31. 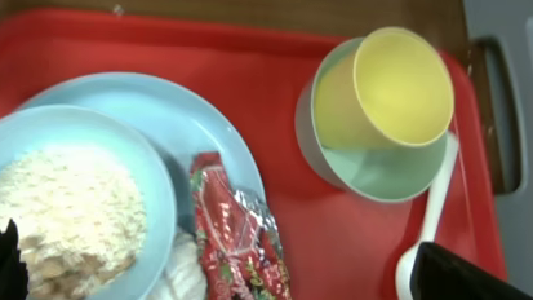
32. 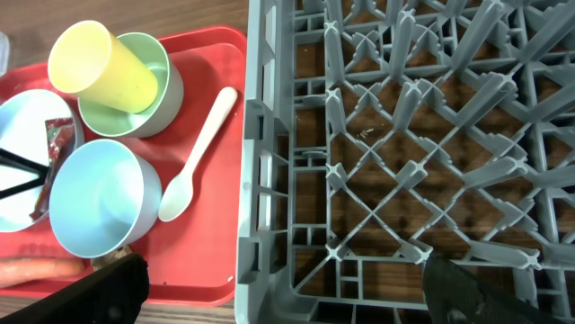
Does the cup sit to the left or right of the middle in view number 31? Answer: right
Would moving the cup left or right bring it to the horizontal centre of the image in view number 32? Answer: right
